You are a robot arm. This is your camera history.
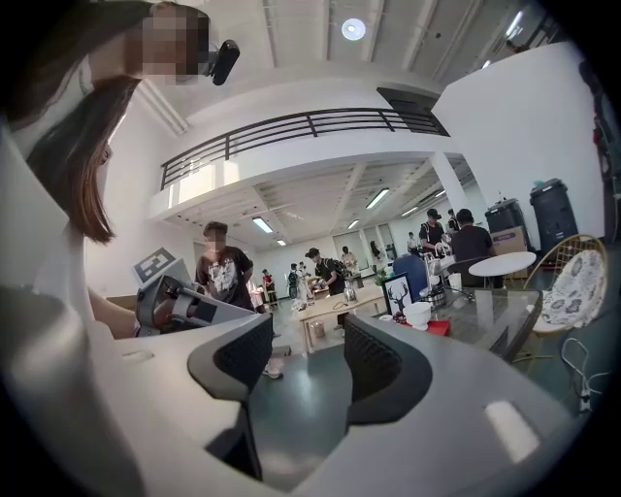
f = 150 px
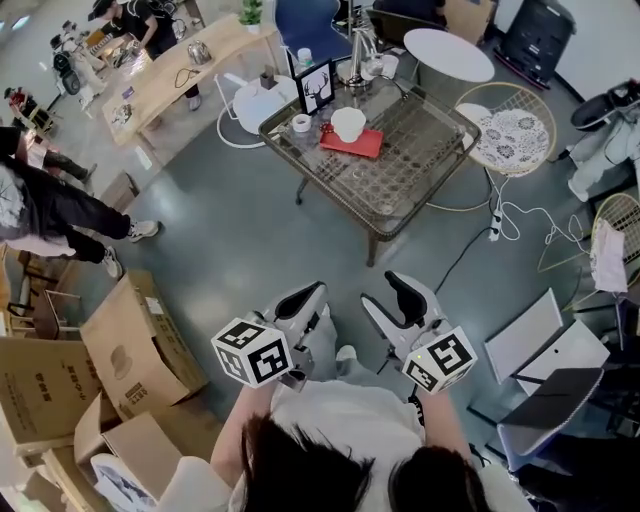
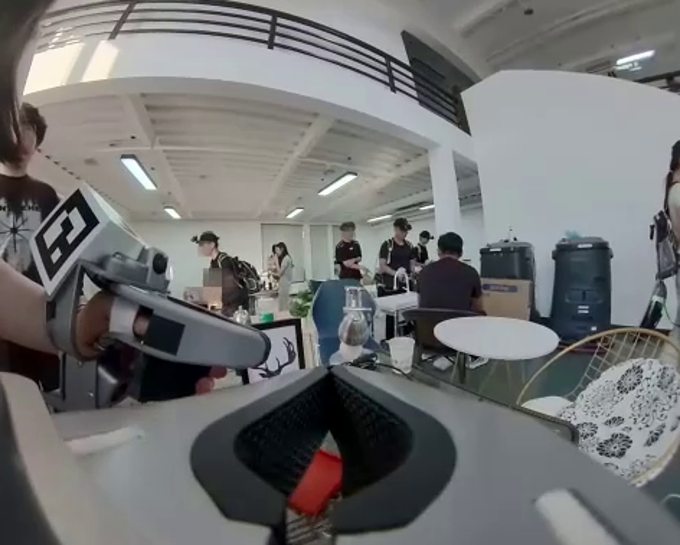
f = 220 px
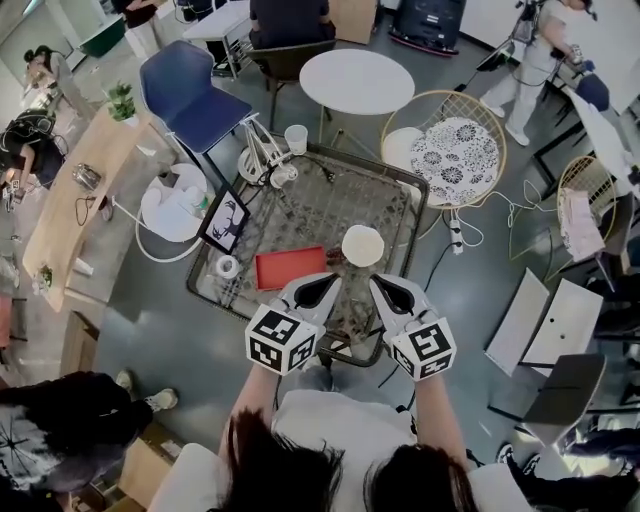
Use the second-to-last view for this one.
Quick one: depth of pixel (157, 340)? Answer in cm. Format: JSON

{"value_cm": 10}

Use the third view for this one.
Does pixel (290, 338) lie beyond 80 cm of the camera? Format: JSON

{"value": false}

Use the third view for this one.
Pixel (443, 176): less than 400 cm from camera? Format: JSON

{"value": true}

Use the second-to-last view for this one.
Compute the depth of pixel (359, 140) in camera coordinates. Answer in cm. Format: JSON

{"value_cm": 274}

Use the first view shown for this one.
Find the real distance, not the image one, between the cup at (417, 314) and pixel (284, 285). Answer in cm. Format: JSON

{"value_cm": 484}

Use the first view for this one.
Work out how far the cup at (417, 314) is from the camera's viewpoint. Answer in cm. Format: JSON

{"value_cm": 42}

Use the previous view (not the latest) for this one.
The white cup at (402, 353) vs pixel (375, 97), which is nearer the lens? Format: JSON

{"value": "white cup at (402, 353)"}

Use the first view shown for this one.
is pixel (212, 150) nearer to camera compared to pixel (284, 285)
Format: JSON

{"value": true}

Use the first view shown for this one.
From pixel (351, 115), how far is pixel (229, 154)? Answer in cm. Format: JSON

{"value_cm": 239}

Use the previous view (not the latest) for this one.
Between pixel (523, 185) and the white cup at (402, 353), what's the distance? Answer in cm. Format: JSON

{"value_cm": 294}

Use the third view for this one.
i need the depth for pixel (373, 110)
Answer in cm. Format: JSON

{"value_cm": 185}

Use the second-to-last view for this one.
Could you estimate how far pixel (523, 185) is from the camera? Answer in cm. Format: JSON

{"value_cm": 214}

